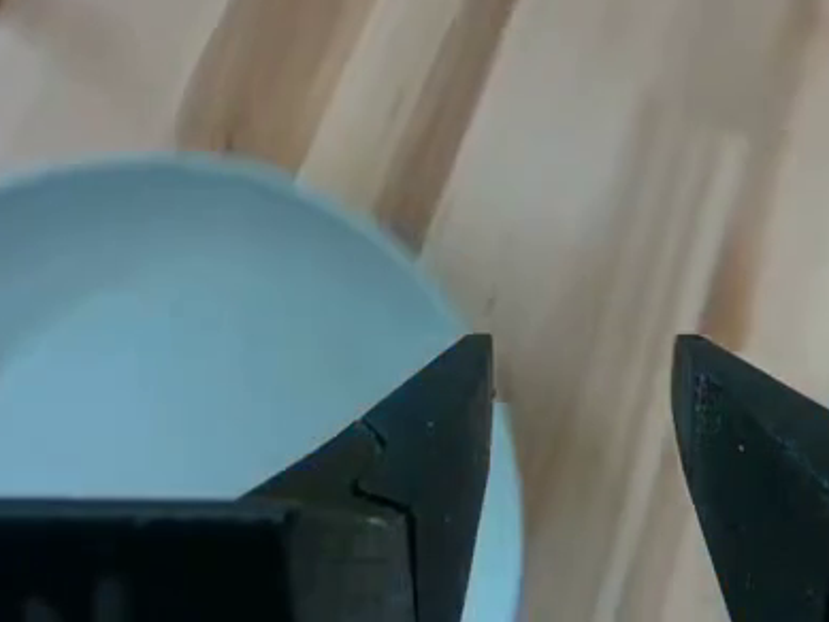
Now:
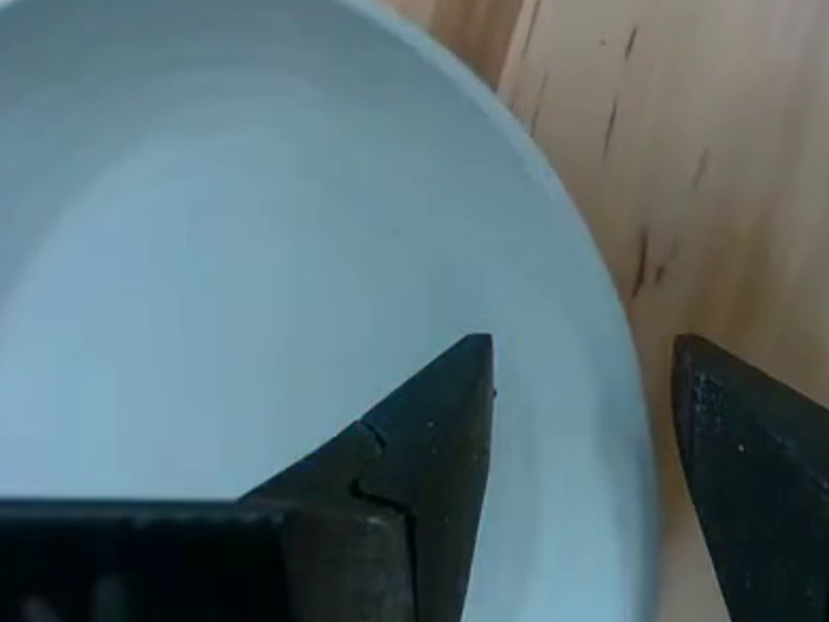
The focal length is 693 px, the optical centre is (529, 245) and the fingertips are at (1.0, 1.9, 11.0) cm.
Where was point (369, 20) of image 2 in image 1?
[321, 213]
